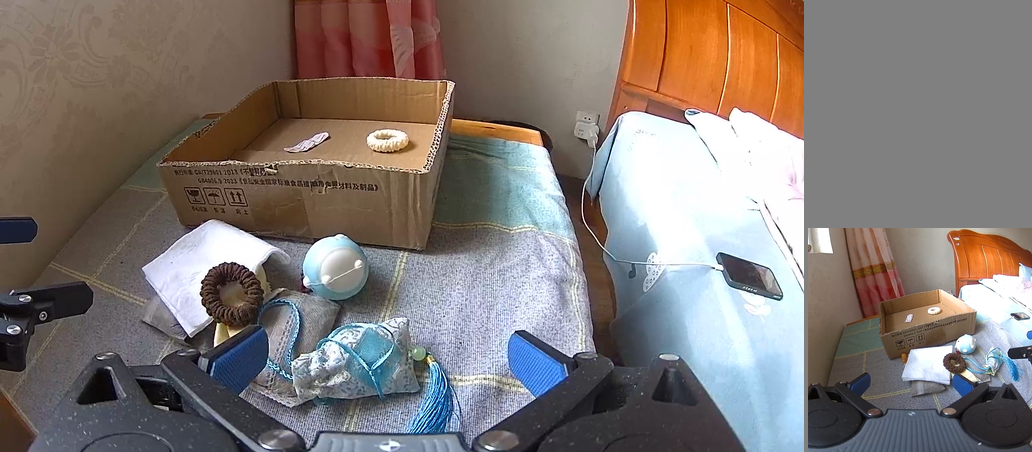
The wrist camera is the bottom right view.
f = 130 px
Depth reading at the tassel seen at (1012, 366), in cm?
24.1 cm
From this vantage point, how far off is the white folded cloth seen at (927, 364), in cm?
25.8 cm
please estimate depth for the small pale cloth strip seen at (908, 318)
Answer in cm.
43.8 cm
